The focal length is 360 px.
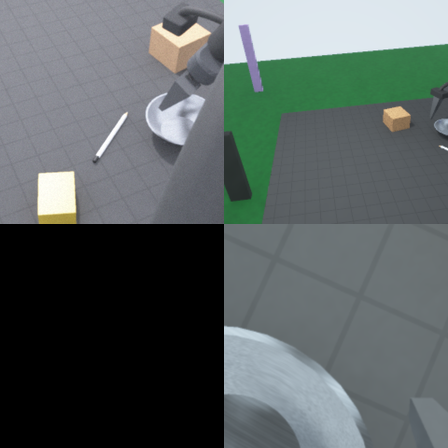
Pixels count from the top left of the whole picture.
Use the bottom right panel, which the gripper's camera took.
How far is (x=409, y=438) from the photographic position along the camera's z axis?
0.579ft

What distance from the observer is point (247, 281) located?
0.568ft

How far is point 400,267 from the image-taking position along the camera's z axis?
0.582ft

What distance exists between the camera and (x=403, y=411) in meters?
0.18

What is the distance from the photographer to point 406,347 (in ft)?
0.58

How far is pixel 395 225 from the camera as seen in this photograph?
177mm
